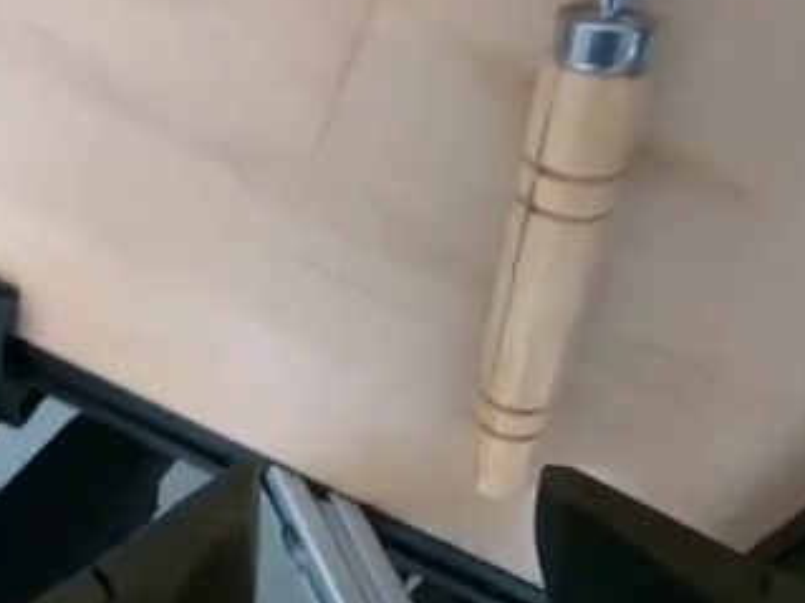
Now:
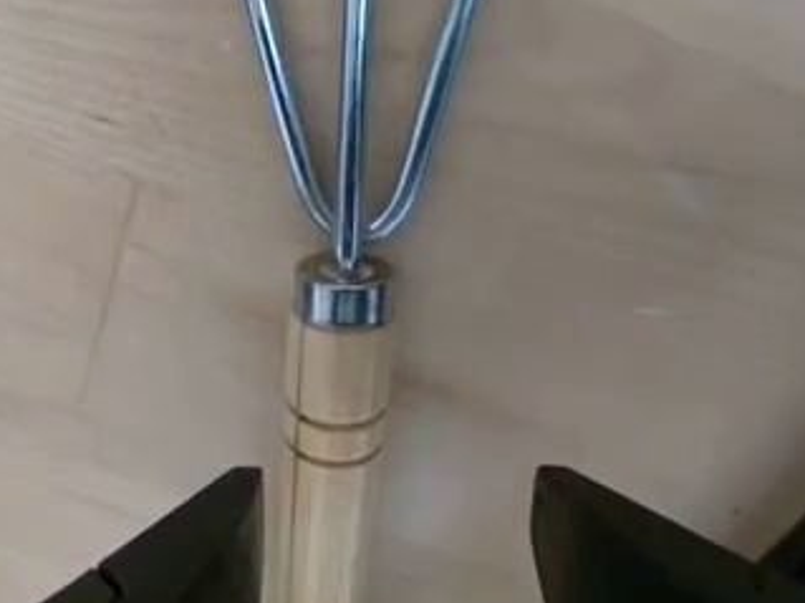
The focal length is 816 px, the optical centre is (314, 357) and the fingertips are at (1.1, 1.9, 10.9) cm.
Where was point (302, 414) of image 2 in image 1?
[542, 166]
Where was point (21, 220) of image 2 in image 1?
out of view
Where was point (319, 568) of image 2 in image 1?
[532, 330]
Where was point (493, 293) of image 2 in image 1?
[756, 55]
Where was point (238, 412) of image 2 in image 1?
[468, 176]
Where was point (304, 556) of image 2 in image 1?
[519, 315]
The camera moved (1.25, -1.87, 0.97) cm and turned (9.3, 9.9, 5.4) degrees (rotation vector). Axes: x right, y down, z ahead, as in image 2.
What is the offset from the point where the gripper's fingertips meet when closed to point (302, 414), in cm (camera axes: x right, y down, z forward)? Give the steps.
In image 1: (542, 166)
Lens distortion: small
Corrected for the turn = (542, 166) rotated by (-9.3, -9.9, -5.4) degrees = (380, 293)
Shift in y = 293 - 414 = -121 px
Pixels from centre = 293 - 357 = -64 px
Depth = (focal length · move down - pixels from centre · move ahead) / shift = (816 · (-1.87) - (-64) · 0.97) / (-121) = (-1525.92 - (-62.08)) / (-121) = -1463.84 / (-121) = 12.1 cm
Right of the camera = (x - centre x) · depth / focal length = (302 - 314) · 12.1 / 816 = -0.2 cm
Down from the camera = (y - centre y) · depth / focal length = (414 - 357) · 12.1 / 816 = 0.8 cm
From the fingertips = (right, down, depth) - fingertips = (-0.2, 0.8, 12.1) - (1.1, 1.9, 10.9) = (-1.3, -1.1, 1.2) cm
Between the fingers? maybe
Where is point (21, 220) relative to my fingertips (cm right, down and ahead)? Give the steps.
In image 1: out of view, so can't triangulate
Depth ≈ 12.5 cm
Right of the camera = (x - centre x) · depth / focal length = (21 - 314) · 12.5 / 816 = -4.5 cm
Down from the camera = (y - centre y) · depth / focal length = (220 - 357) · 12.5 / 816 = -2.1 cm
From the fingertips = (right, down, depth) - fingertips = (-4.5, -2.1, 12.5) - (1.1, 1.9, 10.9) = (-5.6, -4.0, 1.6) cm
Between the fingers? no
